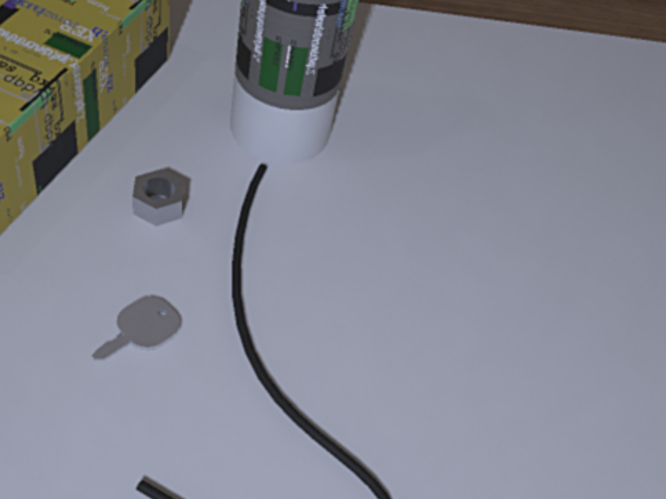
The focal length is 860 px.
d(the key at (142, 327), the nut at (157, 186)) - 9 cm.
distance camera to point (520, 148) - 55 cm.
the key at (142, 327) distance from viewpoint - 41 cm.
Distance (point (520, 148), point (8, 208)) - 31 cm.
